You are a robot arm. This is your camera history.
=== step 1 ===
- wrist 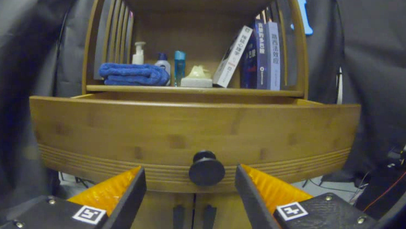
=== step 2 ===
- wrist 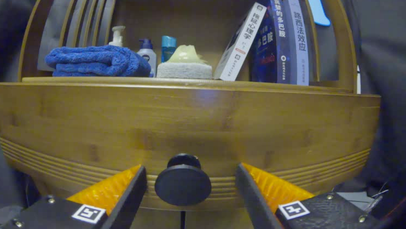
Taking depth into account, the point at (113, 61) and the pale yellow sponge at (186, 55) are 11.1 centimeters apart.
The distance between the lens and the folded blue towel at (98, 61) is 22.3 centimeters.
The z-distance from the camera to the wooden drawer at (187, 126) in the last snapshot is 14.7 centimeters.
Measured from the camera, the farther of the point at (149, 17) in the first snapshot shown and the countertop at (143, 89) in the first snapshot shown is the point at (149, 17) in the first snapshot shown.
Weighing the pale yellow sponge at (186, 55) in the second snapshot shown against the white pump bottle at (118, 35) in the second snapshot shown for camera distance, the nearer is the pale yellow sponge.
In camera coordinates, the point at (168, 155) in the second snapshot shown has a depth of 15.0 centimeters.
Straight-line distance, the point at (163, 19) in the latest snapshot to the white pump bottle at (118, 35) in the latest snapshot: 17.0 centimeters.
